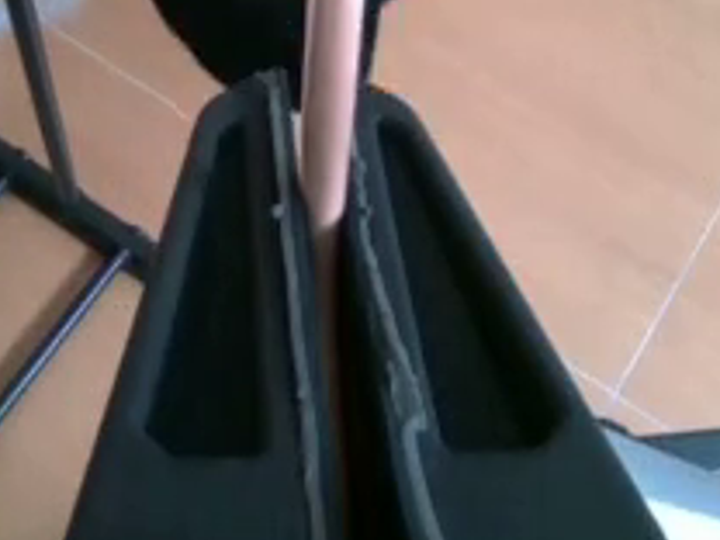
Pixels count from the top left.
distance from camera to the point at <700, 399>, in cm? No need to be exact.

approximately 126 centimeters

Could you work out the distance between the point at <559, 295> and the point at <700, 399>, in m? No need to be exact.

approximately 0.18 meters

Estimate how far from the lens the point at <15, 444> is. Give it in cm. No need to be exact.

approximately 115 centimeters

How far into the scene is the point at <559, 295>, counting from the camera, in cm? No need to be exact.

approximately 129 centimeters

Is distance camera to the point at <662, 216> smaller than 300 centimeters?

yes

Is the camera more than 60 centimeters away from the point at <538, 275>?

yes

